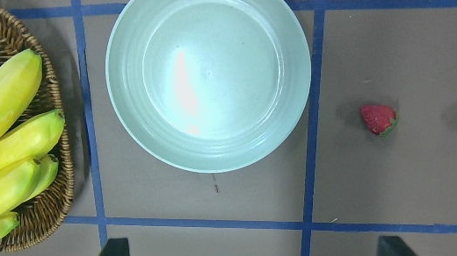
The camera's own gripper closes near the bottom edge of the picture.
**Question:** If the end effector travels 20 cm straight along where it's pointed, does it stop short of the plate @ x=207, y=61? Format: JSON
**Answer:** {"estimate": true}

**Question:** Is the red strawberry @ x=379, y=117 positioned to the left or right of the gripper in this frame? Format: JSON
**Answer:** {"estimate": "right"}

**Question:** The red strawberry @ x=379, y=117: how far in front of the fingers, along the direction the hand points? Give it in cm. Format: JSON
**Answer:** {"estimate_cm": 24.5}

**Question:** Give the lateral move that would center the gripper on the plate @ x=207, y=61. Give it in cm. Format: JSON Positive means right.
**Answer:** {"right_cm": -3.3}

